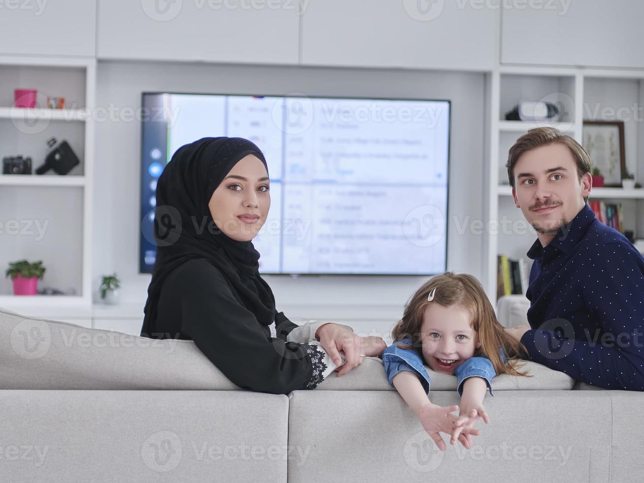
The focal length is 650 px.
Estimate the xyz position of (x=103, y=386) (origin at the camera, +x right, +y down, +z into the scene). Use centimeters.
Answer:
(-41, 27, 123)

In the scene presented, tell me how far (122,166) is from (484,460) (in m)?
3.36

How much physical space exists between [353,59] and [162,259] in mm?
2712

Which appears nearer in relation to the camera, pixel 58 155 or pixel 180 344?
pixel 180 344

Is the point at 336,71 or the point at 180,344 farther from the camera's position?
the point at 336,71

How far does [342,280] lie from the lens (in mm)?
4218

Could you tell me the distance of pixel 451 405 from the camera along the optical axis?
47.3 inches

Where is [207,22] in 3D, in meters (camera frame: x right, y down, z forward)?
(-0.67, -1.27, 3.77)

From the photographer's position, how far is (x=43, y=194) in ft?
13.2

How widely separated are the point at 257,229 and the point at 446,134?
2.79 metres

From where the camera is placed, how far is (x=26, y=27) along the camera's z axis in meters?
3.69

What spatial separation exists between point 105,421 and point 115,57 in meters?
3.08

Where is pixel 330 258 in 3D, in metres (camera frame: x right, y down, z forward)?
(0.05, 0.10, 4.10)

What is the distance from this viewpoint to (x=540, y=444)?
1219mm

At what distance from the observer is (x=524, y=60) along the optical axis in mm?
3964

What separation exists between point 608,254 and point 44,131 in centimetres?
359

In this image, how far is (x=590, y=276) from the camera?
1366 mm

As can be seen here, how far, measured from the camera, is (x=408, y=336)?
143 cm

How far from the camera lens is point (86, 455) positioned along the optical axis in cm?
114

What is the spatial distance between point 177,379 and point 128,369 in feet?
0.30

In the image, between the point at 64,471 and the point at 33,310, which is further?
the point at 33,310
